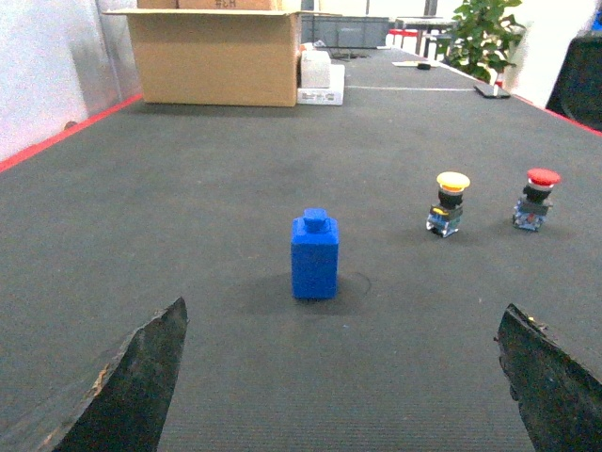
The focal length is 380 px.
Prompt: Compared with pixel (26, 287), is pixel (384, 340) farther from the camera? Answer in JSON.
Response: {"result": false}

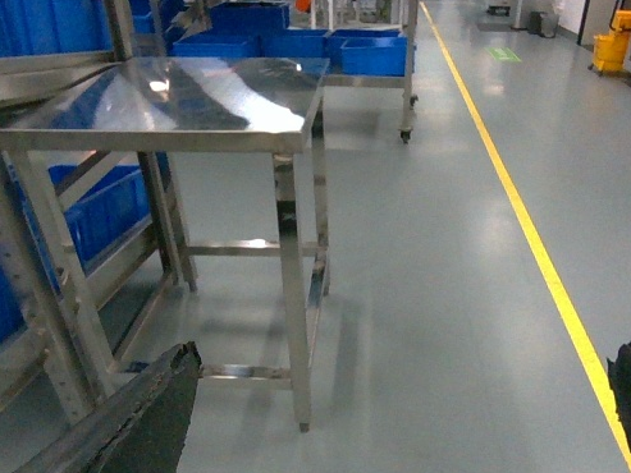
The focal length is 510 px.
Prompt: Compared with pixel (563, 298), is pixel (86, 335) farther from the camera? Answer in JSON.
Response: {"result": false}

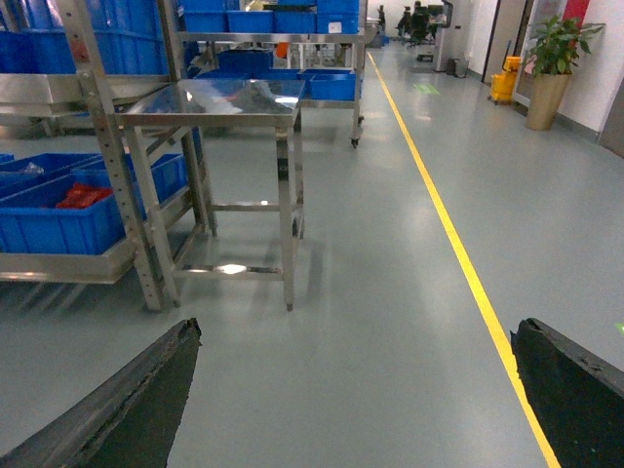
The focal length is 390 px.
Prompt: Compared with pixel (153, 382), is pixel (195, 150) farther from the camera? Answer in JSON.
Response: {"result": true}

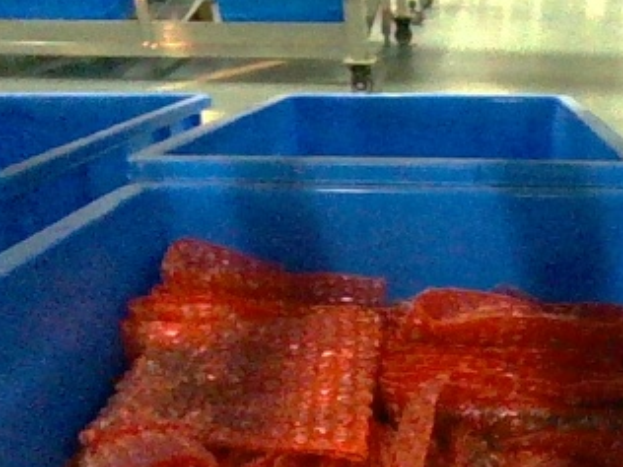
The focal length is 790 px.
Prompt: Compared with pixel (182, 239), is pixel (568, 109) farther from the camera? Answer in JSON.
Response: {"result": true}

